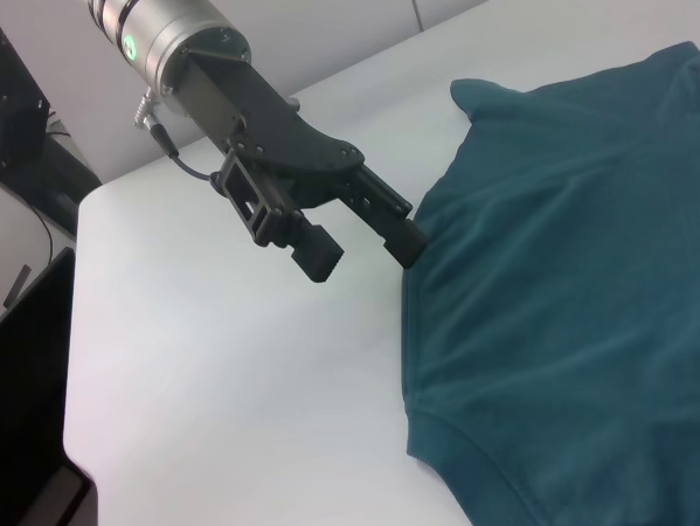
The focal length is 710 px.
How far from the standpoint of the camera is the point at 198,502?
0.37m

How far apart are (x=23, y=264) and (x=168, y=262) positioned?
1.28 m

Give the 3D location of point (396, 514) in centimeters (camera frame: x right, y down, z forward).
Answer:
(2.1, 11.3, 31.9)

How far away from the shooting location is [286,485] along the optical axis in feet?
1.16

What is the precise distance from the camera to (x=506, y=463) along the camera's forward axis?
311 mm

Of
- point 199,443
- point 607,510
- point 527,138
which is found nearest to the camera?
point 607,510

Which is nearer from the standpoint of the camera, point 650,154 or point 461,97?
point 650,154

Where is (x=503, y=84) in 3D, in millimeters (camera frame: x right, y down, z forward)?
(134, -156, 621)

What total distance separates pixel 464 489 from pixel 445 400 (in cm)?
5.1

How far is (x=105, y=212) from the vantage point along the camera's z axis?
0.71 metres

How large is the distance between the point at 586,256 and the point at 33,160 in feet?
4.87

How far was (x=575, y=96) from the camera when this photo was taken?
553mm

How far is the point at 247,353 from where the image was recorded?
1.477 ft

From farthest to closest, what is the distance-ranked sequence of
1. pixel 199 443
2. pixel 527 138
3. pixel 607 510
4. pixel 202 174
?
pixel 202 174, pixel 527 138, pixel 199 443, pixel 607 510

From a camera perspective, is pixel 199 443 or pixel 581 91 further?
pixel 581 91

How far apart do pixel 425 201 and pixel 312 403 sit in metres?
0.17

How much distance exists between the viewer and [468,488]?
308mm

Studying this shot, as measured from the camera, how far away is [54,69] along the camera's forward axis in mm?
705

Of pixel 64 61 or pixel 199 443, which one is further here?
pixel 64 61

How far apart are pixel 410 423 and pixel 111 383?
229mm

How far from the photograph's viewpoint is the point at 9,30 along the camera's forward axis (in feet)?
2.23

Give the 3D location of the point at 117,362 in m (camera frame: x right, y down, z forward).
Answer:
(-0.161, 0.069, 0.493)

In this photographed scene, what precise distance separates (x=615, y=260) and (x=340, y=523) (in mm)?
204
